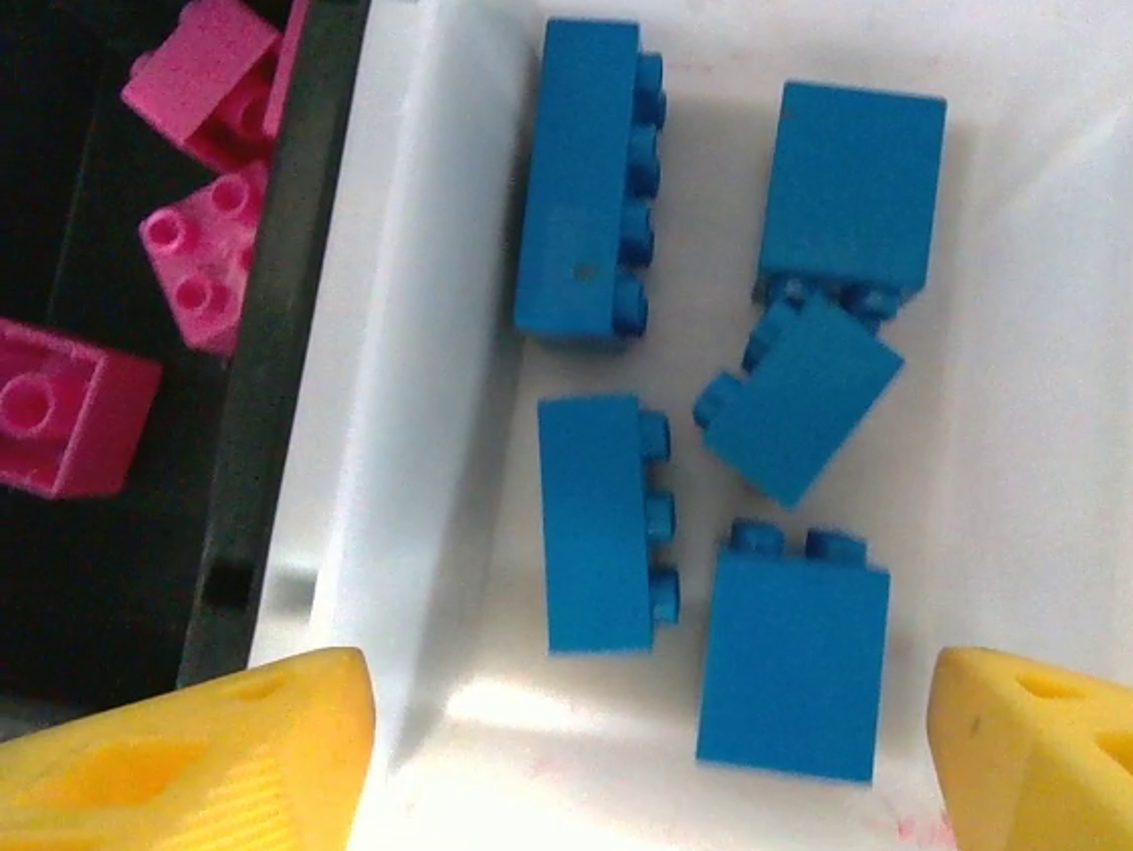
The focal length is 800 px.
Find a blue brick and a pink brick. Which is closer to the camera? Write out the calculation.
Blue brick: at (796, 623), depth ≈ 14.3 cm
Pink brick: at (73, 399), depth ≈ 17.2 cm
Compare the depths: 14.3 < 17.2
Closer to the camera: blue brick
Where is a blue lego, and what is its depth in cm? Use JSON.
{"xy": [594, 162], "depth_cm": 15.4}
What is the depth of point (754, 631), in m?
0.144
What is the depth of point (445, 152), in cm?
12.3
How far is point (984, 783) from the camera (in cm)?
8.0
